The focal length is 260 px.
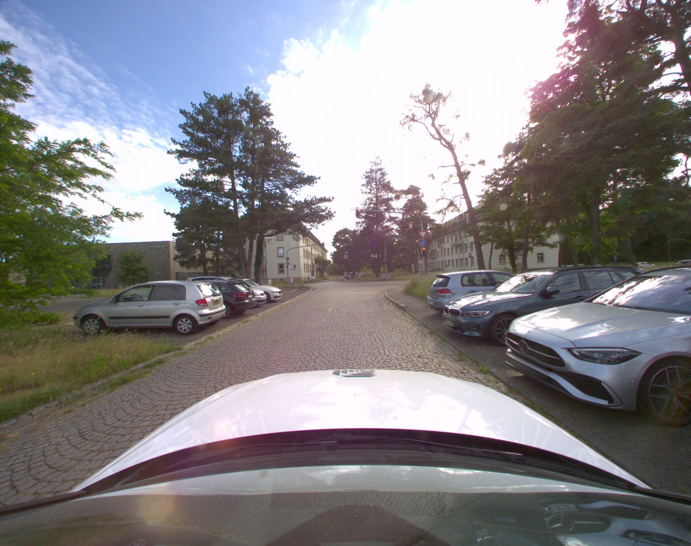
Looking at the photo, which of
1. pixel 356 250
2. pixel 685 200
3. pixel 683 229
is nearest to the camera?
pixel 685 200

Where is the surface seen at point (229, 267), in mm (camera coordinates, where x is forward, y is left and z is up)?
(48555, 22670, 745)

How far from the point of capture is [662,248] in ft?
234

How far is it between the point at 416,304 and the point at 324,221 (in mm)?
22928

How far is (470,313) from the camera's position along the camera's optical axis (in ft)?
17.9

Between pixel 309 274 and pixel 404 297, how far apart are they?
55.1 meters

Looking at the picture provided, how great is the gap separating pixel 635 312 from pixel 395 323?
5.24 m

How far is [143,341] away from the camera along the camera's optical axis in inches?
227

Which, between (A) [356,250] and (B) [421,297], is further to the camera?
(A) [356,250]

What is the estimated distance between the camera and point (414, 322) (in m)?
7.96

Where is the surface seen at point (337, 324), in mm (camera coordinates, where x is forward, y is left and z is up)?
(7686, 373, -1555)

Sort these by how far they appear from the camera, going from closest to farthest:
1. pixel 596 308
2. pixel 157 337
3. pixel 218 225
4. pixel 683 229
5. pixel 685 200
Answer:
pixel 596 308
pixel 157 337
pixel 685 200
pixel 683 229
pixel 218 225

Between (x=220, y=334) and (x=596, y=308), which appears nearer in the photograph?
(x=596, y=308)

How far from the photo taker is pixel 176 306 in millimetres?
7186

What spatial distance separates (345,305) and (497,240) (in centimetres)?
2836

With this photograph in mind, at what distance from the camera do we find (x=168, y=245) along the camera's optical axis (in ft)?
186

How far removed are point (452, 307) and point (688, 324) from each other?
11.3ft

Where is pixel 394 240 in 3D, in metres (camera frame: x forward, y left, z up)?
(44.16, -7.52, 5.22)

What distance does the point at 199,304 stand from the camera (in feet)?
24.0

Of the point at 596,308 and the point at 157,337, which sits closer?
the point at 596,308

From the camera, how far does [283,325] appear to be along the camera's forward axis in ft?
26.2

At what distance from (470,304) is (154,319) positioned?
818 centimetres

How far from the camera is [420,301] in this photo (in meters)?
11.8
